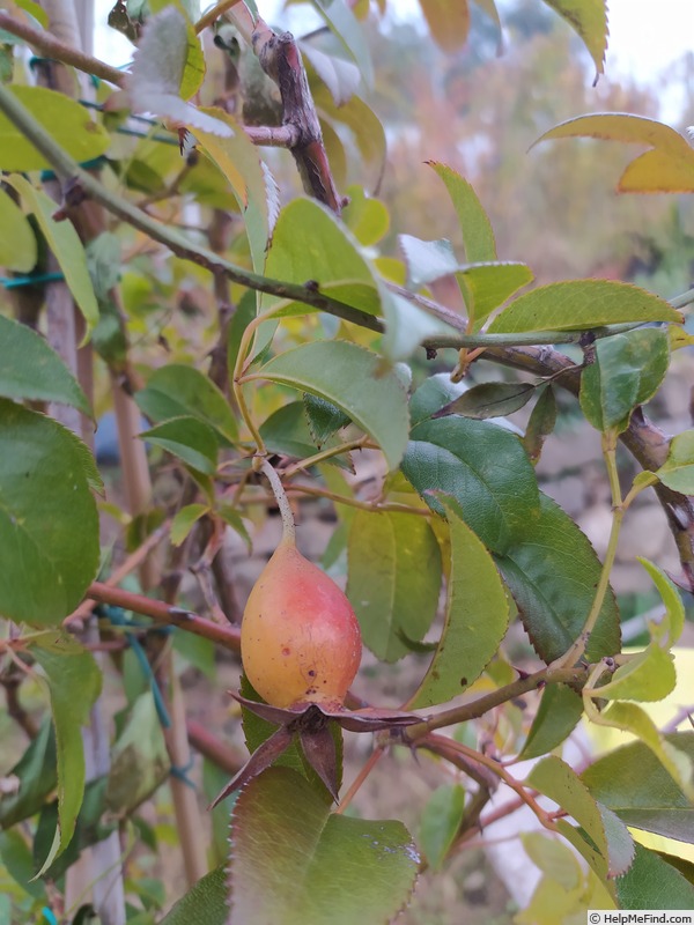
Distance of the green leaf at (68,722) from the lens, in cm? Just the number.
20.0
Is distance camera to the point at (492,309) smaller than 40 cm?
yes
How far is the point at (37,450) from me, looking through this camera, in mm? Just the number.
160
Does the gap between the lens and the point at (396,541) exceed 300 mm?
no
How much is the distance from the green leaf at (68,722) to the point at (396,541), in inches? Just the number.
3.1
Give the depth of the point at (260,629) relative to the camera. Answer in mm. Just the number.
156
